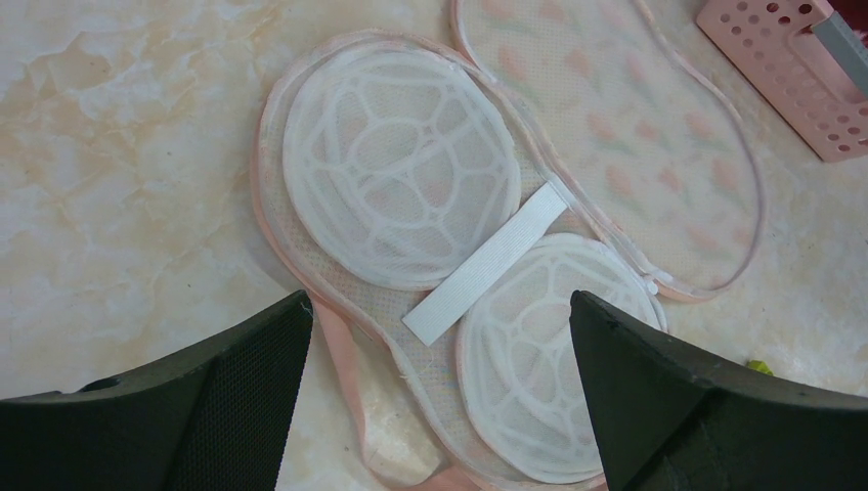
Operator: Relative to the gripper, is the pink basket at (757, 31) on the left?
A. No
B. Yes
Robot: A
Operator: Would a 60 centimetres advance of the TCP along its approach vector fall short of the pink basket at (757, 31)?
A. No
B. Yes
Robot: A
